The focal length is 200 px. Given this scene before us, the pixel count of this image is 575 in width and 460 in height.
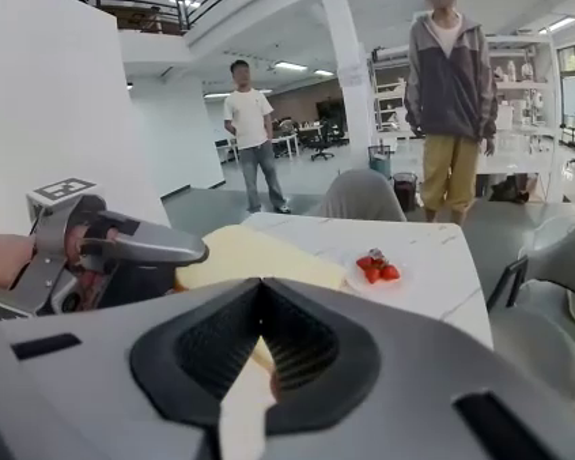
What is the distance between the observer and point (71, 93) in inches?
20.77

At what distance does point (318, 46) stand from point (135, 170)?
4.406 m

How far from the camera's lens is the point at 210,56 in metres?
2.346

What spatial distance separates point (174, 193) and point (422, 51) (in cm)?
456.3

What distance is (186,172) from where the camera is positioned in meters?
4.096

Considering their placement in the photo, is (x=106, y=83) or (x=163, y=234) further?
(x=106, y=83)

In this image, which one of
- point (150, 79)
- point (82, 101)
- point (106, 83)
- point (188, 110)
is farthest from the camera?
point (188, 110)

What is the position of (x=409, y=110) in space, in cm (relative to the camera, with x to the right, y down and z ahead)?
(74.3, -64.2, 99.4)

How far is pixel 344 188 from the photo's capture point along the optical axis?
0.940 metres

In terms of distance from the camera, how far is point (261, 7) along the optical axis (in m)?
1.472

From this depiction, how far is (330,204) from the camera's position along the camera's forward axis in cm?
99.1

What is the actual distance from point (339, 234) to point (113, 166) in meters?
1.175

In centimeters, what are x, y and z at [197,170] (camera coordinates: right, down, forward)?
(-207.8, -131.7, 430.7)

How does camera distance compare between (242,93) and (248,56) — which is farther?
(248,56)

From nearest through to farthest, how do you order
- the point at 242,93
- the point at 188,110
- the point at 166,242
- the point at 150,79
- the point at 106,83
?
1. the point at 166,242
2. the point at 106,83
3. the point at 242,93
4. the point at 150,79
5. the point at 188,110

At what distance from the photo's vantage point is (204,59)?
2.387m

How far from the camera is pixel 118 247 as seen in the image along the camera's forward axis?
0.441ft

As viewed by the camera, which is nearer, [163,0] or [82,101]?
[82,101]

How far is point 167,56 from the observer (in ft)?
6.550

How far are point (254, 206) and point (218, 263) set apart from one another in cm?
224.2

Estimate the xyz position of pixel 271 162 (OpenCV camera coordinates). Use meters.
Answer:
(-0.165, -0.711, 2.095)

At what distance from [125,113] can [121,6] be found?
117.68 inches

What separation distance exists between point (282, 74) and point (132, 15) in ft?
12.629
